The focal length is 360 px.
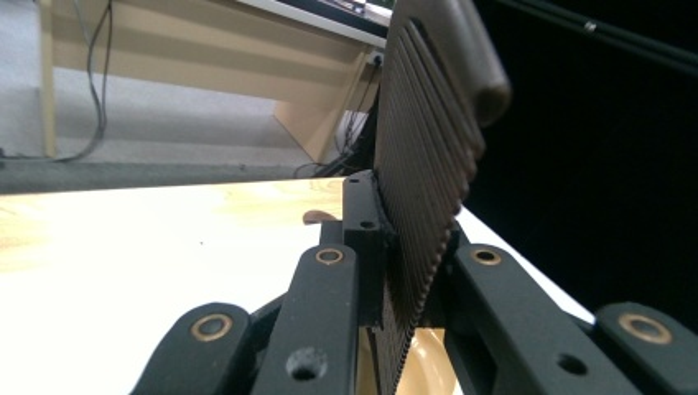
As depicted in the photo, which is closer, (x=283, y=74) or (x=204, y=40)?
(x=204, y=40)

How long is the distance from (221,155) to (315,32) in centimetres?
69.9

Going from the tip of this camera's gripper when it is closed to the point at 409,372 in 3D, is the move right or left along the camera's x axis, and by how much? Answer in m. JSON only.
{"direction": "right", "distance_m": 0.025}

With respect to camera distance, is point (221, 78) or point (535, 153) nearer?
point (535, 153)

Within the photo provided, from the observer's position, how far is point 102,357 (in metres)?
0.198

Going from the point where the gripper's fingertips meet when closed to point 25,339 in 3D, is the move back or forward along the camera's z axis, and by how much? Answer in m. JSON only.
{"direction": "forward", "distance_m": 0.080}

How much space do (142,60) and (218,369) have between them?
1.442 meters

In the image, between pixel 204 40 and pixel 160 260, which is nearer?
pixel 160 260

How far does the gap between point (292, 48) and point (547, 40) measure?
944 mm

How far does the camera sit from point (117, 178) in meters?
1.313

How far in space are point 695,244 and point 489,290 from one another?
1142mm

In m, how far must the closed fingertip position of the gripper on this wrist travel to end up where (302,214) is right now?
0.301

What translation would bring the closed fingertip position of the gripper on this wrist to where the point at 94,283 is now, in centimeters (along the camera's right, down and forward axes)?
(-17.6, 5.4, 12.0)

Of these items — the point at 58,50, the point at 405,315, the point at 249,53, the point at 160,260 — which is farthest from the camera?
the point at 249,53

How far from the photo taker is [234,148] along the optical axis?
5.798 ft

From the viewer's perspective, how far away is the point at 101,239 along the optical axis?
273 millimetres

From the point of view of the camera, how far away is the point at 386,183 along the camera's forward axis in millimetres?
105

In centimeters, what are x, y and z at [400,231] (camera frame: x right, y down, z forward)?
(1.2, 0.8, 8.5)

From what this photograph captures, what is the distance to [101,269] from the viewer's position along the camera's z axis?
24.1 centimetres

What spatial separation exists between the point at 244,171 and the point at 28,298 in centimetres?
146.0

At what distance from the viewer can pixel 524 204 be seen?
1.140 meters

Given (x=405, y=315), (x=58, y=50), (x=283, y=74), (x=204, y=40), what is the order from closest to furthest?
1. (x=405, y=315)
2. (x=58, y=50)
3. (x=204, y=40)
4. (x=283, y=74)

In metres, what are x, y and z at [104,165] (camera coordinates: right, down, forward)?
(-0.924, -0.122, 1.342)

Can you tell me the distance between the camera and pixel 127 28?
113.8 cm

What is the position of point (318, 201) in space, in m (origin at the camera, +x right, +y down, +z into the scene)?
(-0.037, 0.005, 0.440)

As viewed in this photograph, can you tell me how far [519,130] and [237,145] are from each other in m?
1.289

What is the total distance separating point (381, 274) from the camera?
0.291 ft
